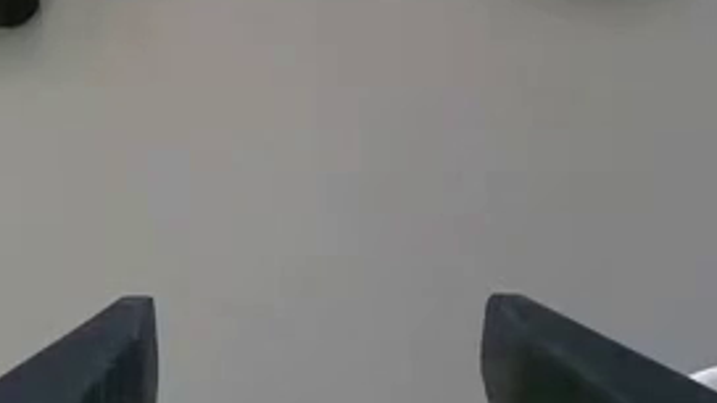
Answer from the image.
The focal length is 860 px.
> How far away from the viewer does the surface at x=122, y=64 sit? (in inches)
~8.3 in
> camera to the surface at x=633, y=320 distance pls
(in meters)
~0.197 m
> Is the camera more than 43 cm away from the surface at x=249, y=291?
No
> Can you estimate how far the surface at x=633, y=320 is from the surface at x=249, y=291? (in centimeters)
~8.5 cm
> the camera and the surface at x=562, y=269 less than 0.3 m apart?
Yes
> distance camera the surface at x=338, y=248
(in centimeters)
~19.6 cm
